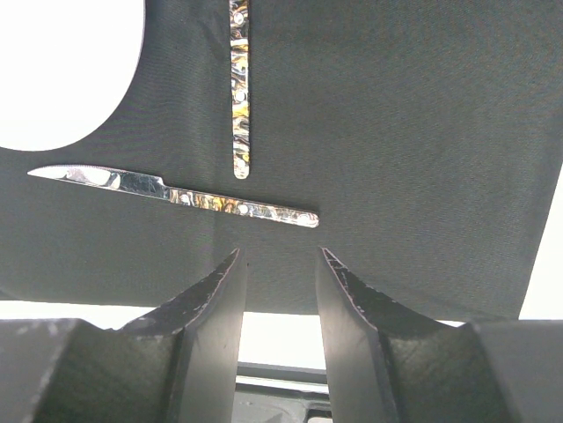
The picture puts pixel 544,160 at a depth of 8.8 in.
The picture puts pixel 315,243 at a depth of 10.5 in.
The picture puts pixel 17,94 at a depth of 9.8 in.
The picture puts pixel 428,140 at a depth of 9.0 in.
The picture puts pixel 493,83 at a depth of 8.3 in.
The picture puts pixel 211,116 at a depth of 9.5 in.
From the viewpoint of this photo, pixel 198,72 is 9.1 in away.
